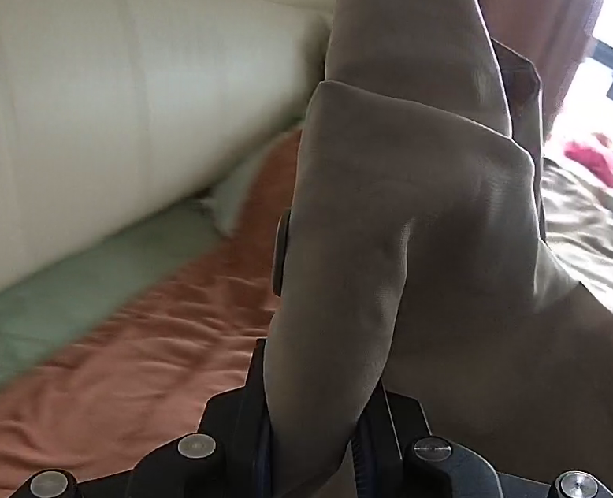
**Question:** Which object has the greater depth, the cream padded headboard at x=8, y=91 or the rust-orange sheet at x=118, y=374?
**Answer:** the rust-orange sheet

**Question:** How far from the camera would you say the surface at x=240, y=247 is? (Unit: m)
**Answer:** about 0.803 metres

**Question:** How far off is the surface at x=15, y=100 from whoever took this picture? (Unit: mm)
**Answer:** about 429 millimetres

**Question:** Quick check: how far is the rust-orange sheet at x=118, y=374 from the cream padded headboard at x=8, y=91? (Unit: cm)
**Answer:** about 34.3 centimetres

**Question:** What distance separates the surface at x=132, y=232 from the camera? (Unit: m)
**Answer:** about 0.772 metres

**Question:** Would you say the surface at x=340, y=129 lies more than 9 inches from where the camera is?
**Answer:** no

